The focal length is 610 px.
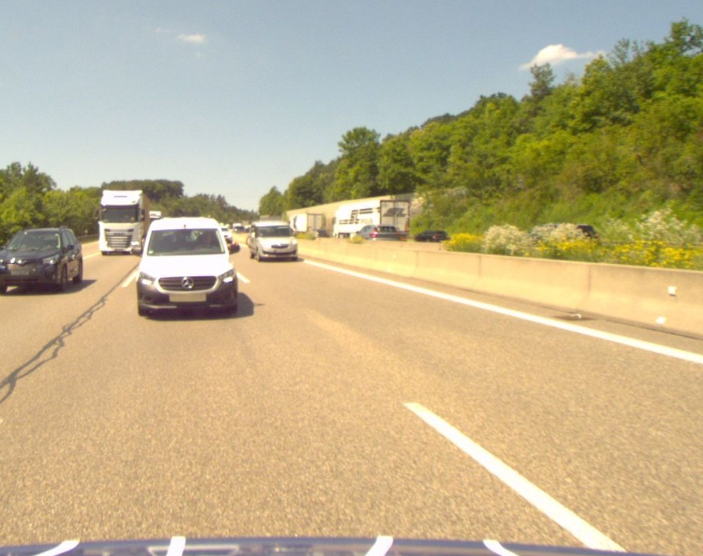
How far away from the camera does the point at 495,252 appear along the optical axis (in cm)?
1547

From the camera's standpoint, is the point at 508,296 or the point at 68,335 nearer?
the point at 68,335

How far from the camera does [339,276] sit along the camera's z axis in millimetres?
19889

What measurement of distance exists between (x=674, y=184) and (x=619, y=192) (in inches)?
332

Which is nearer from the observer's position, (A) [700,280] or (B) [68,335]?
(B) [68,335]

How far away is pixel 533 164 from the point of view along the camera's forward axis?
226 feet

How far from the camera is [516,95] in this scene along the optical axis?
8202cm

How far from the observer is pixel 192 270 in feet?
33.6

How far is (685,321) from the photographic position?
9.43 meters

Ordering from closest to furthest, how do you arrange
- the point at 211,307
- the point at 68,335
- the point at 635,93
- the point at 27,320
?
the point at 68,335, the point at 27,320, the point at 211,307, the point at 635,93

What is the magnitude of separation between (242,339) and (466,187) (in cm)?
7405

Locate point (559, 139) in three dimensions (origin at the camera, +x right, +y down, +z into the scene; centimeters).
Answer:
(1877, -1381, 6701)

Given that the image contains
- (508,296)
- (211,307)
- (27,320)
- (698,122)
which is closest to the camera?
(27,320)

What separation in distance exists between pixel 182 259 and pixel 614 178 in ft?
175

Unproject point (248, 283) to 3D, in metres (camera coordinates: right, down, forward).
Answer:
(-3.17, 0.15, 17.84)

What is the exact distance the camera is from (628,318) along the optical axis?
33.9 ft

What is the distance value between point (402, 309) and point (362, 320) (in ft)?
4.89

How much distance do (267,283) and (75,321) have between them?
7801mm

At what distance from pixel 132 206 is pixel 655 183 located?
38492mm

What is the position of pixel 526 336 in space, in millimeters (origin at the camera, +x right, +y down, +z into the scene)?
(2302, 806, 10050)

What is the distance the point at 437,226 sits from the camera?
78341 mm

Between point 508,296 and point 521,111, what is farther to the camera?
point 521,111

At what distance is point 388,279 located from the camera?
19.0 meters
